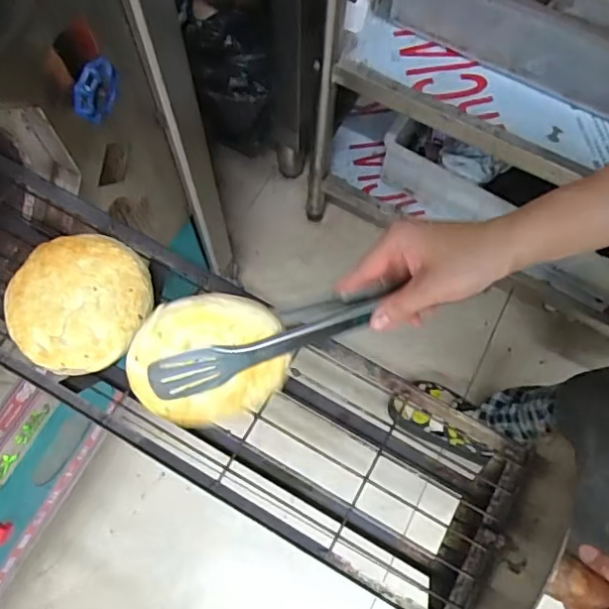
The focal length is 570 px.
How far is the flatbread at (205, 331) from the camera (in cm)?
42.5
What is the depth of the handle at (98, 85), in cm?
52.4
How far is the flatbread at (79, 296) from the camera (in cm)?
47.9
